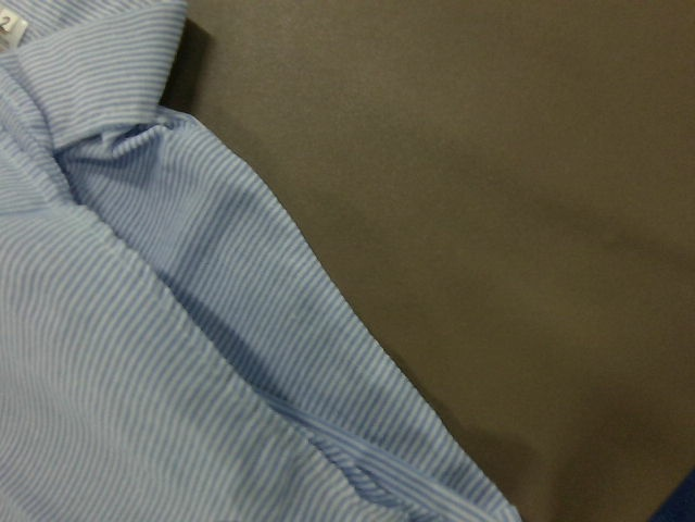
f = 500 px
how far is point (277, 186) from point (102, 410) in real life
I need it in cm. Tell me briefly.
Somewhere around 8.8 centimetres.
how far is point (62, 382) from point (509, 104) in real life
I need it in cm. Tell me briefly.
Somewhere around 16.0 centimetres.
how far is point (399, 123) from point (589, 498) in real life
I need it in cm. Tell me briefly.
Somewhere around 12.6 centimetres.
I want to know how far point (102, 410) is from the camera. I need it in cm. Tell me briefly.
Roughly 14.4 centimetres from the viewpoint.
How much distance separates the camera from point (509, 104)? I need it in cm. Tell me briefly.
Maybe 15.7 centimetres.
Estimate the distance from the camera to point (399, 123). I need it in cm. Tell me briefly.
Around 16.6 centimetres.
